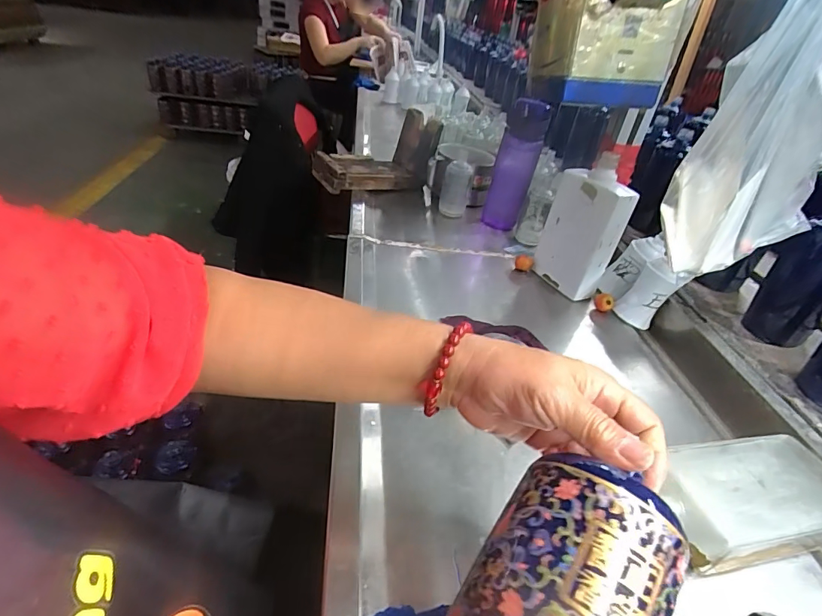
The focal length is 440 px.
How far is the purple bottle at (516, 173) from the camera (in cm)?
82.9
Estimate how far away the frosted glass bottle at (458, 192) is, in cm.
87.5
